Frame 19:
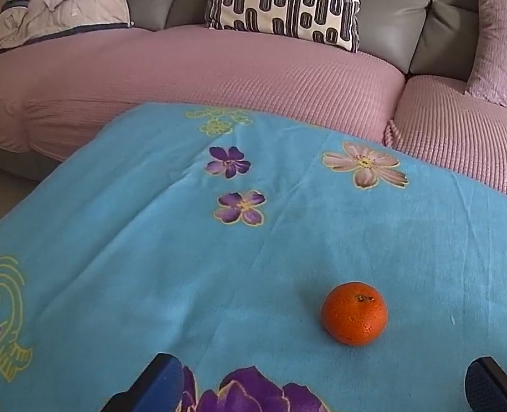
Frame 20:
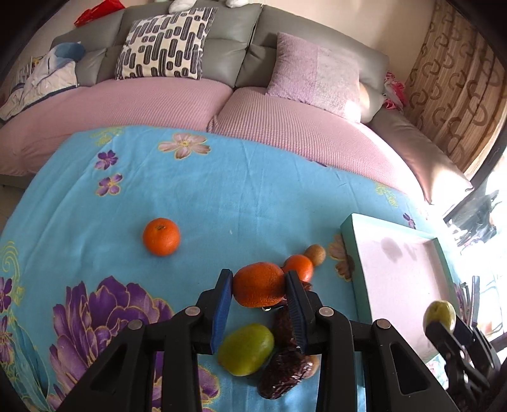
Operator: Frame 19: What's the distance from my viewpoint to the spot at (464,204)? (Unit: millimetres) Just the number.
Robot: 294
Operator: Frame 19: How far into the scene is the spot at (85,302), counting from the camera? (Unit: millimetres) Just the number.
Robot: 198
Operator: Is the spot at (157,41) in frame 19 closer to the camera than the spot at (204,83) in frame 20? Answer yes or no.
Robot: no
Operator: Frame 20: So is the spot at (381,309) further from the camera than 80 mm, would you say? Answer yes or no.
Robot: yes
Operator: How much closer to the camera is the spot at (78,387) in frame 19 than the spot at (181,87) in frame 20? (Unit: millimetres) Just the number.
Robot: 329
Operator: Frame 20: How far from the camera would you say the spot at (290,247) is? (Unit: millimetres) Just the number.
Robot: 231
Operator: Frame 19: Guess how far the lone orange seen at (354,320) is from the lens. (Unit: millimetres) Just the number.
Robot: 176
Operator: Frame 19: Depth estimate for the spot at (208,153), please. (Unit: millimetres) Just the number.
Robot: 328
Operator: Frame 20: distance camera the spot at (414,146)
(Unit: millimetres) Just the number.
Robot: 587
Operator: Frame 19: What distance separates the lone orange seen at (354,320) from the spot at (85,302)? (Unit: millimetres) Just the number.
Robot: 170
